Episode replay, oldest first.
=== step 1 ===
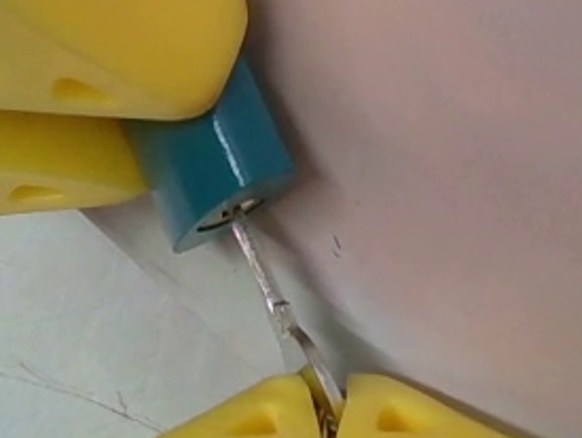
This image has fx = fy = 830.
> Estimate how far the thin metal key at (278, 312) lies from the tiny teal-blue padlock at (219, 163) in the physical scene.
Around 0.7 inches, point to point.
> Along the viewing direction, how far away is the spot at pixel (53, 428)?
Estimated at 8.6 inches.
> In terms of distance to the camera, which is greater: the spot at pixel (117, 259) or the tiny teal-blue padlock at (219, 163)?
The spot at pixel (117, 259), I'd say.
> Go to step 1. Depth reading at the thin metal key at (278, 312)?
The depth is 3.8 inches.
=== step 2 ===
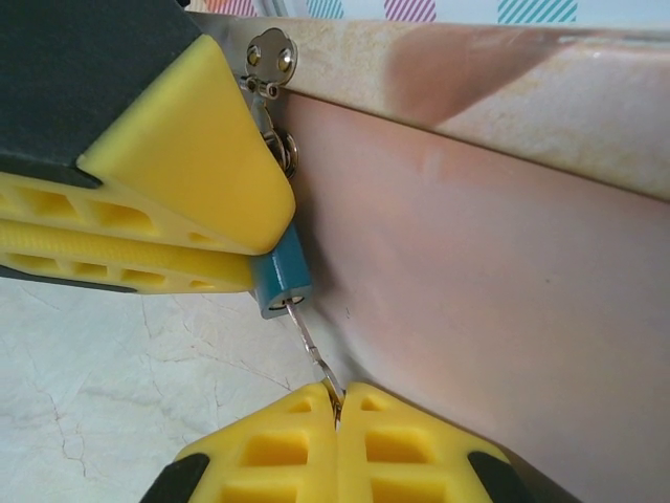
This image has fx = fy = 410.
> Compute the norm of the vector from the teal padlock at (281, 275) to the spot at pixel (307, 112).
approx 1.4 inches
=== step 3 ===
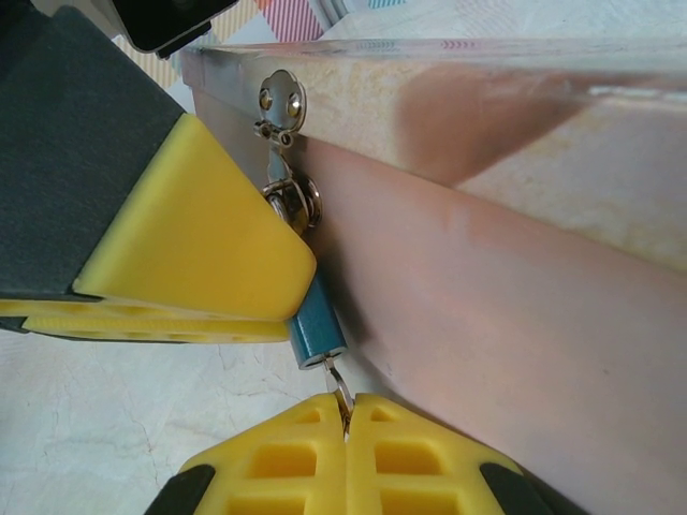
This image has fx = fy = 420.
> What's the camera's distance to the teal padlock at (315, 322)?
3.4 inches from the camera.
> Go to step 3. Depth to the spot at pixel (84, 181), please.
2.7 inches.
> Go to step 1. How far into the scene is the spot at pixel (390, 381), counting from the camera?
Roughly 3.6 inches from the viewpoint.
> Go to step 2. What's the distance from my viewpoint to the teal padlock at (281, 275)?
Estimated at 3.4 inches.
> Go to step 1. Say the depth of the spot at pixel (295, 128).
It's 3.8 inches away.
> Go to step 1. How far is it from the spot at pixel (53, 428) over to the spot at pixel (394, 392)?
Somewhere around 6.0 inches.
